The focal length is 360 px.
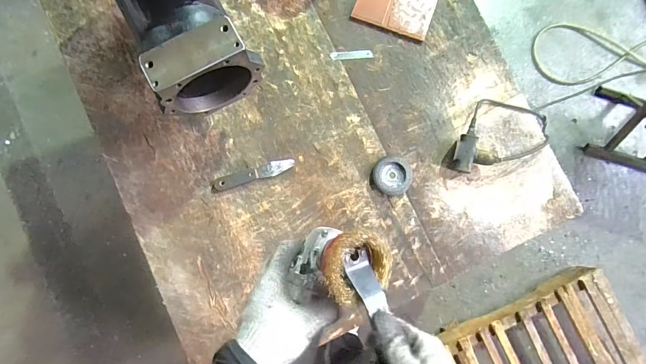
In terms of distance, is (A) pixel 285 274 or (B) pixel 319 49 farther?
(B) pixel 319 49

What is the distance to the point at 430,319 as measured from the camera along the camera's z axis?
1274 mm

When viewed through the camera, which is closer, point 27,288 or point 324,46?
point 324,46

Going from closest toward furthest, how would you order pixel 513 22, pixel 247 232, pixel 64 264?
pixel 247 232
pixel 64 264
pixel 513 22

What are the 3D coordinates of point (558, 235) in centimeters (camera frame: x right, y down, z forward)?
(90.4, 20.5, 136.1)

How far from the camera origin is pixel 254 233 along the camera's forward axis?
0.787m

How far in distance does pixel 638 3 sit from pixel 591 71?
0.424 metres

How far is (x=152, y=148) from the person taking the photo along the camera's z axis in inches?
30.97

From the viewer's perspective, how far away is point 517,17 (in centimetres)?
146.2

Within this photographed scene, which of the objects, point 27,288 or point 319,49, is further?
point 27,288

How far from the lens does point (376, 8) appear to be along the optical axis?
0.841m

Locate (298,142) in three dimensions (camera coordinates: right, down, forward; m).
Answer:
(-0.057, -0.090, 0.808)

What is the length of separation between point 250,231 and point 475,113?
1.889ft

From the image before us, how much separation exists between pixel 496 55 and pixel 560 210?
39.6 centimetres

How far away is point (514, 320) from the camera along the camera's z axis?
1162 millimetres

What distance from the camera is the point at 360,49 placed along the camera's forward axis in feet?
2.748

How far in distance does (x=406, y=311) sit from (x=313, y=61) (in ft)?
2.998

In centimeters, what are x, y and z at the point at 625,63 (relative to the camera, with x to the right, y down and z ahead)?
(126.4, -49.6, 148.7)

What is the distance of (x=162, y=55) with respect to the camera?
21.81 inches

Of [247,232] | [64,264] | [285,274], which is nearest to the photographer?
[285,274]

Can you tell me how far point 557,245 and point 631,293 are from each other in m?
0.329

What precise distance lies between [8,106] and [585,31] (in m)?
2.238

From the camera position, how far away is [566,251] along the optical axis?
4.428 feet
